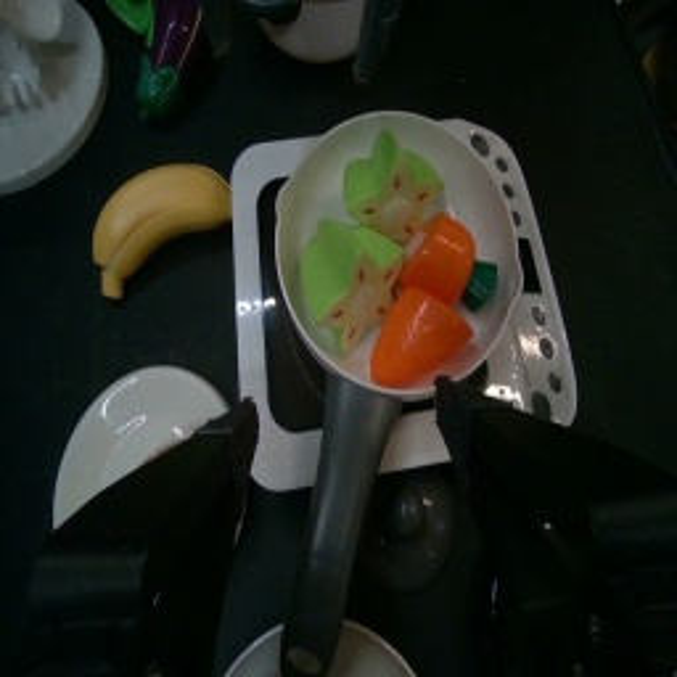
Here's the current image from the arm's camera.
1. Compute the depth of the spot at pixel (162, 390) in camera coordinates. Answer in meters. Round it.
0.24 m.
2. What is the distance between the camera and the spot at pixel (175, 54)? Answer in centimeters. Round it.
29 cm.
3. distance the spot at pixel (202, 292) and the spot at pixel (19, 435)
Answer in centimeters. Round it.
12 cm.
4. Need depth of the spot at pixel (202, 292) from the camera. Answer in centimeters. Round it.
26 cm.
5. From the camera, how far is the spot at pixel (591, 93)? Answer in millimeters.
312 mm.
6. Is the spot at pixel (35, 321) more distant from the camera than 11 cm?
Yes.
